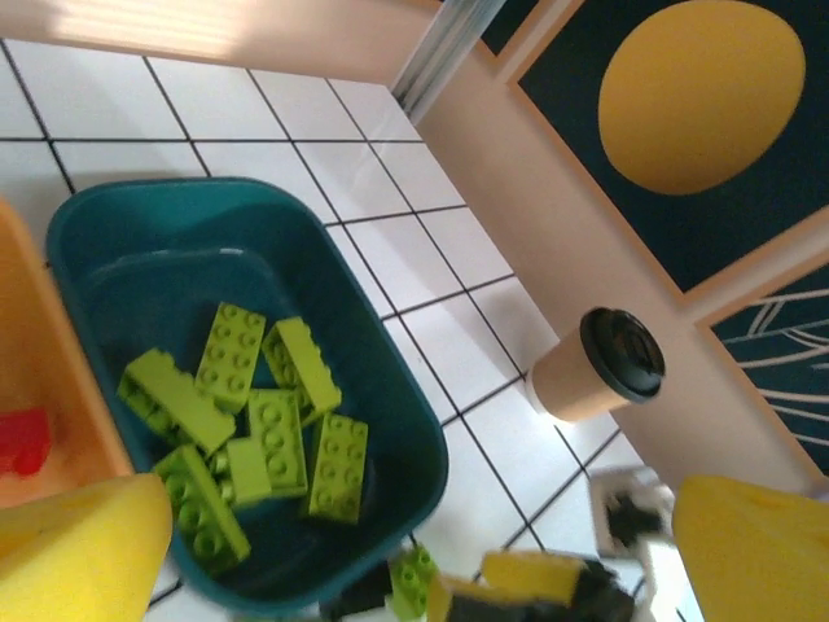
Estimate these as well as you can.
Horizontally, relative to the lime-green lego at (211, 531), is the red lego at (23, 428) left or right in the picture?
left
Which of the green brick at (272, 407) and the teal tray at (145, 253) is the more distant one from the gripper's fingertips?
teal tray
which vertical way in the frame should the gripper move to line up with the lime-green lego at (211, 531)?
down
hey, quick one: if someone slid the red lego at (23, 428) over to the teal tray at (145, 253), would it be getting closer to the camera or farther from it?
farther
